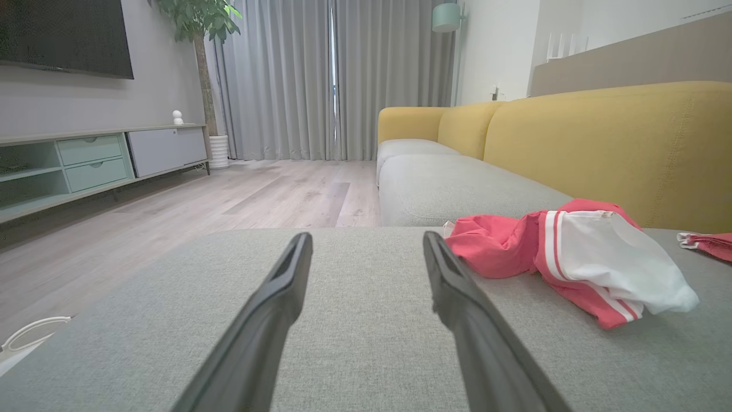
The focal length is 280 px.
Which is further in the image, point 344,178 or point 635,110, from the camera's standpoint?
point 344,178

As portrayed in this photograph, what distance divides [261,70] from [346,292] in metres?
3.925

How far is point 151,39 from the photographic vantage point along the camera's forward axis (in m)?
2.412

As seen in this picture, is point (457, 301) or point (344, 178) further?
point (344, 178)

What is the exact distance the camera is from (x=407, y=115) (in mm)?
2758

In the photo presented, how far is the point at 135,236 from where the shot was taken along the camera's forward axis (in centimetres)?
139.4

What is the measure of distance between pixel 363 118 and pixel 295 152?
1.014 m

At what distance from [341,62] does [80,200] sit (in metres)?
2.923

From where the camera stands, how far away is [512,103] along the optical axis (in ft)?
4.704

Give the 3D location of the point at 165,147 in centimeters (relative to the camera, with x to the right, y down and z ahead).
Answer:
(-158.4, -55.9, 217.2)

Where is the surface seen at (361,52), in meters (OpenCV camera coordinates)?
(-0.050, -2.019, 3.378)

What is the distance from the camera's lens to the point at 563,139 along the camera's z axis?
95.9 centimetres

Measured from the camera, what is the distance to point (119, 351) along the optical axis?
24.3 cm

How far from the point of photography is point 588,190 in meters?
0.827

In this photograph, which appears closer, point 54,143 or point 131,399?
point 131,399

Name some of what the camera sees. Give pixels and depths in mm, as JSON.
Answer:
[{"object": "dark screen", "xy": [63, 35], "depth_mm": 1562}]

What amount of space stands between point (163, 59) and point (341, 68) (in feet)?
6.141

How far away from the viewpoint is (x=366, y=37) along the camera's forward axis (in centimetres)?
332.5
